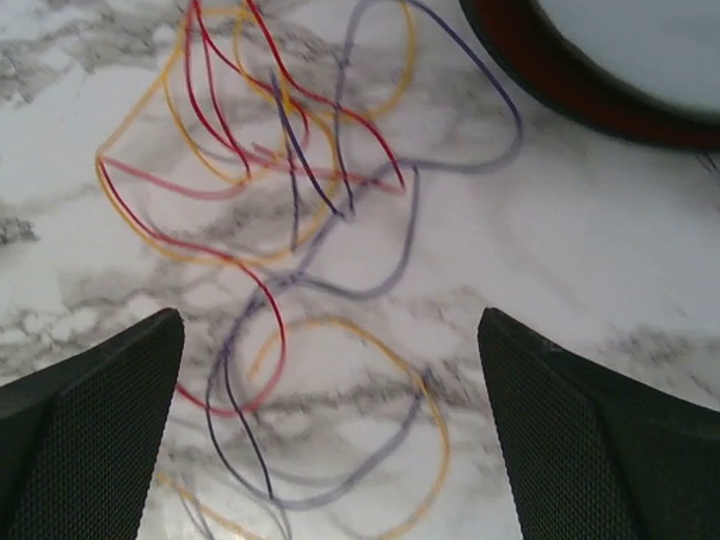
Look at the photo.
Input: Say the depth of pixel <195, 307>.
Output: around 11 inches
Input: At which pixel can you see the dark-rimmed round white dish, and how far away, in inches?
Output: <644, 30>, 8 inches
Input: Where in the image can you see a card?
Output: I don't see a card.
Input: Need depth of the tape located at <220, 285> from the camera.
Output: I can't spot any tape.
